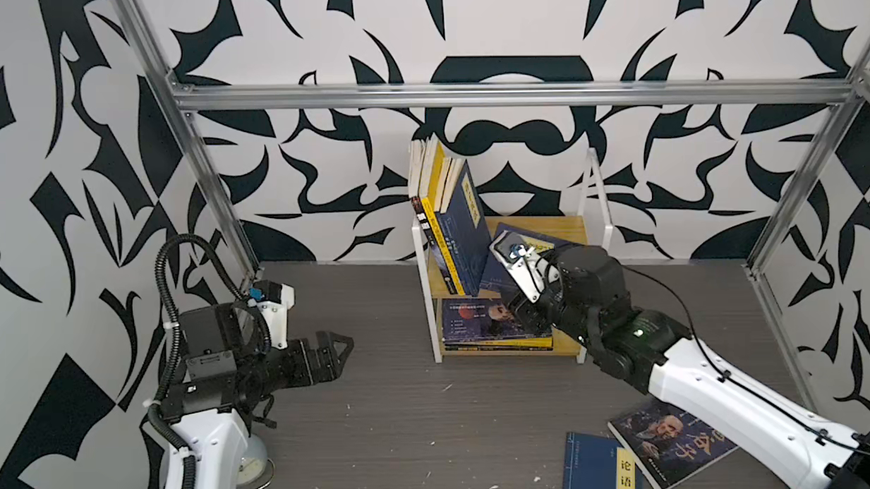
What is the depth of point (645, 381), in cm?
56.6
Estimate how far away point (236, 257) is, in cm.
123.4
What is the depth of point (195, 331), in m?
0.60
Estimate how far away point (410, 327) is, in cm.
97.8
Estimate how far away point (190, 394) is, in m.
0.55
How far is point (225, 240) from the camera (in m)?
1.19
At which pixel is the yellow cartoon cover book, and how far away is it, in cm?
(439, 229), 79.3 cm
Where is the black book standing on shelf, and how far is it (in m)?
(421, 215), 0.772 m
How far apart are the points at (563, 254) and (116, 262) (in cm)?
70.3
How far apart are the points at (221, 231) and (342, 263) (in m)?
0.27
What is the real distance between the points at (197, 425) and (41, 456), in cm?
33.4
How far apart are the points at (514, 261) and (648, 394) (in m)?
0.22
